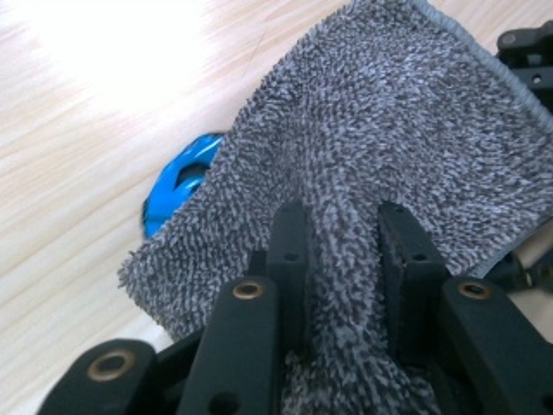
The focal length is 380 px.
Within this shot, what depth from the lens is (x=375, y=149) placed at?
10.6 centimetres

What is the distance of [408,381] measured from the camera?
73mm

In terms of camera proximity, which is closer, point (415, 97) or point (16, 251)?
point (415, 97)

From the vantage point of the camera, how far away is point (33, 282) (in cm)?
16.1

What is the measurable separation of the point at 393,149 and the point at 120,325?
4.88 inches

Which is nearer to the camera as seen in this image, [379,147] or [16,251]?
[379,147]

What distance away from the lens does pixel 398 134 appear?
0.362ft

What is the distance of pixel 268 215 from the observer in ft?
0.344

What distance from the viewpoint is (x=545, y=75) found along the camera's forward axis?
0.142 m

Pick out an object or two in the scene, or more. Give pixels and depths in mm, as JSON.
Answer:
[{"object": "grey cloth", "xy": [387, 137], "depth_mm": 109}, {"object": "blue toy car", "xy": [178, 177], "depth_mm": 164}]

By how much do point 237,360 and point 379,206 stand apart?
0.184 feet

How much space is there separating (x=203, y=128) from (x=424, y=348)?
159 mm

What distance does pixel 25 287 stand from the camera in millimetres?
160

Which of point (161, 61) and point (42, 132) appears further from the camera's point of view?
point (161, 61)

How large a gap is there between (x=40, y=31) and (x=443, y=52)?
227mm

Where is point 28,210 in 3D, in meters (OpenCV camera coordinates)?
(-0.111, 0.001, 0.176)

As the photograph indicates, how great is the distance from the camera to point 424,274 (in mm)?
70

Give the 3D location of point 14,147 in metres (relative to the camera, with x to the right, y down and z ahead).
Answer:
(-0.127, -0.029, 0.192)
